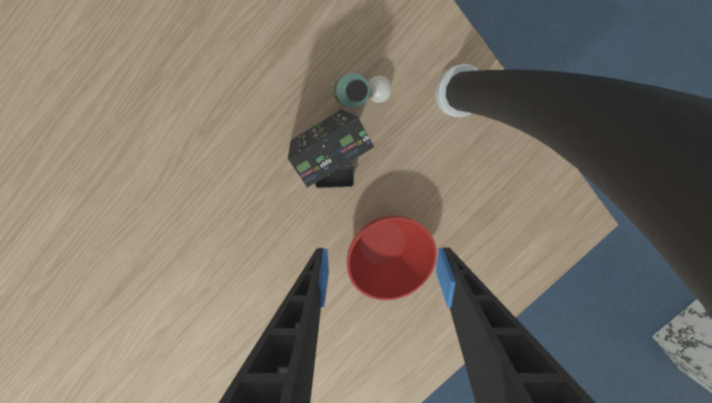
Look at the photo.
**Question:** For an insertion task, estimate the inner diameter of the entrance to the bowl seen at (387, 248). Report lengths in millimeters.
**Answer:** 164 millimeters

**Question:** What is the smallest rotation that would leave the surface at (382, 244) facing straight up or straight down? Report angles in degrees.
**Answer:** 0 deg

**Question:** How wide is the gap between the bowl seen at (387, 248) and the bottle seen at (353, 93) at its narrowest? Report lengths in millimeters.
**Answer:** 198 millimeters

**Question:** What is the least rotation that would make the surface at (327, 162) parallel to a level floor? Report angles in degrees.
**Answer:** 0 deg

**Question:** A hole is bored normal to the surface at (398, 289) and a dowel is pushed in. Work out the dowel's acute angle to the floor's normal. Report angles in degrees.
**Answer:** 75 deg

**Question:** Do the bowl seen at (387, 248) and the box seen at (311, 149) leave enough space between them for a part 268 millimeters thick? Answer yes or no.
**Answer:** No

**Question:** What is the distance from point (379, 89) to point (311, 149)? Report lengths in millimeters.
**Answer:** 186 millimeters

